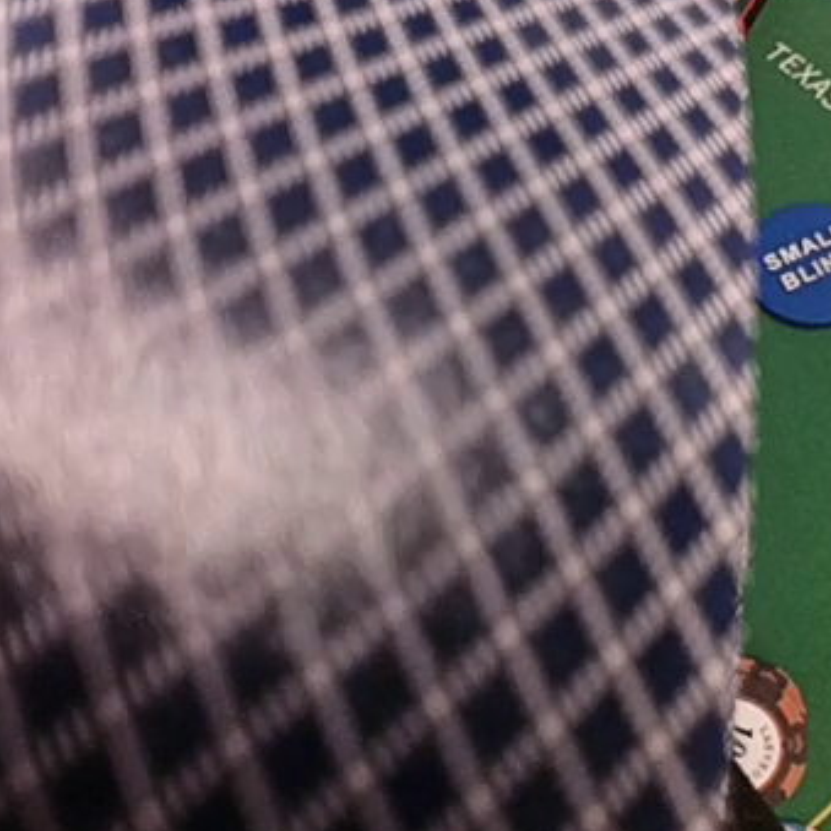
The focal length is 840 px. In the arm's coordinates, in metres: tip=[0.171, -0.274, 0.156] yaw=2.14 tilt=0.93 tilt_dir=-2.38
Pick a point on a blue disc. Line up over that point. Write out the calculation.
Blue disc: at (819, 253)
Spot straight below the gripper: (664, 762)
Gap right in the picture ~ 0.062 m
Gap up in the picture ~ 0.158 m
Picture right, in the arm's axes = (cos(yaw), sin(yaw)) = (cos(2.14), sin(2.14)) = (-0.539, 0.842)
Picture up, in the arm's axes = (-sin(yaw), cos(yaw)) = (-0.842, -0.539)
Move = gap right * picture right + gap up * picture up = 0.062 * (-0.539, 0.842) + 0.158 * (-0.842, -0.539) = (-0.166, -0.033) m
Target = tip + move = (0.171, -0.274) + (-0.166, -0.033) = (0.005, -0.307) m
Length of the move = sqrt((-0.166)**2 + (-0.033)**2) = 0.169 m
Lined up already (within 0.02 m)? 0.169 >= 0.02, so no
